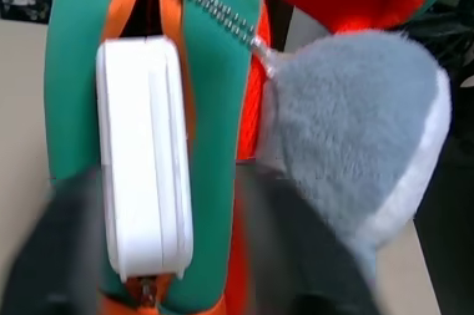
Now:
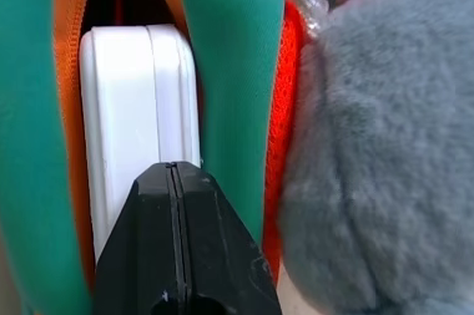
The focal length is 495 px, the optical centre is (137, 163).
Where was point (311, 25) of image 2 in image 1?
[268, 69]
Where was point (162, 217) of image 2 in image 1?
moved
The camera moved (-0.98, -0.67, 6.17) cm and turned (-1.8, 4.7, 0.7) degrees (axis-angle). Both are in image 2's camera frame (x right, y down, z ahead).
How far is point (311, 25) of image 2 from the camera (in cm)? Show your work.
In image 1: (268, 69)
Lens distortion: small
Without the rotation = (268, 69) rotated by (1.8, -4.7, -0.7) degrees = (225, 53)
Parallax in x = 225 - 311 = -86 px
Pixels from centre = 225 - 137 = 88 px
Depth = (focal length · move right - pixels from centre · move ahead) / parallax = (495 · (-0.98) - 88 · 6.17) / (-86) = (-485.1 - 542.96) / (-86) = -1028.06 / (-86) = 12.0 cm
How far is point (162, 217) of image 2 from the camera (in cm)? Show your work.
In image 1: it moved, so can't triangulate
Depth by eye ≈ 9.4 cm
